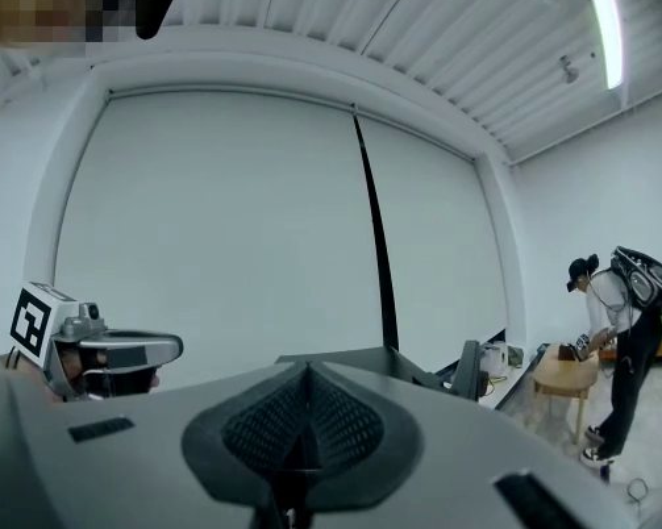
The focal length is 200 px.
Input: From where this photo was taken, how far away is point (x=371, y=205)? Tell me briefly.
Output: Point (x=371, y=205) appears at a camera distance of 1271 mm.
Input: Tell me the distance from the viewpoint to point (x=369, y=92). Tell me briefly.
Output: The camera sees point (x=369, y=92) at a depth of 1253 mm.
Input: nearer the camera? point (x=271, y=288) or point (x=446, y=337)
Answer in a sentence.
Output: In this photo, of point (x=271, y=288) and point (x=446, y=337), the one closer to the camera is point (x=271, y=288).
Input: Determine the distance from point (x=149, y=299) to point (x=282, y=84). Tell me briefly.
Output: From point (x=149, y=299) to point (x=282, y=84) it is 1551 mm.
Input: How far off is point (x=282, y=84) from whoever took this picture? Tell me briefly.
Output: The depth of point (x=282, y=84) is 1077 mm.
